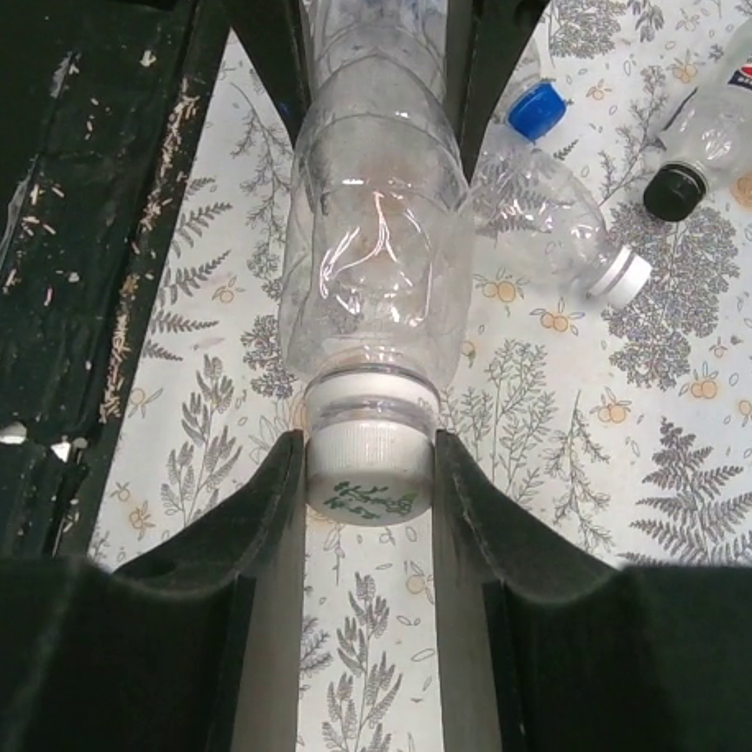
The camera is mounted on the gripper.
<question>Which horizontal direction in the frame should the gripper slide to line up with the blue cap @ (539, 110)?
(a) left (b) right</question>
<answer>b</answer>
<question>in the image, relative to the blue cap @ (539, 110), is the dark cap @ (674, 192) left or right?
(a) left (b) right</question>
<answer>b</answer>
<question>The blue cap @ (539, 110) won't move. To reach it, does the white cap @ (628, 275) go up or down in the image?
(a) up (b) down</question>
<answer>a</answer>
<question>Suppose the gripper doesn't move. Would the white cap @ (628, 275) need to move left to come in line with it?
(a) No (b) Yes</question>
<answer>b</answer>
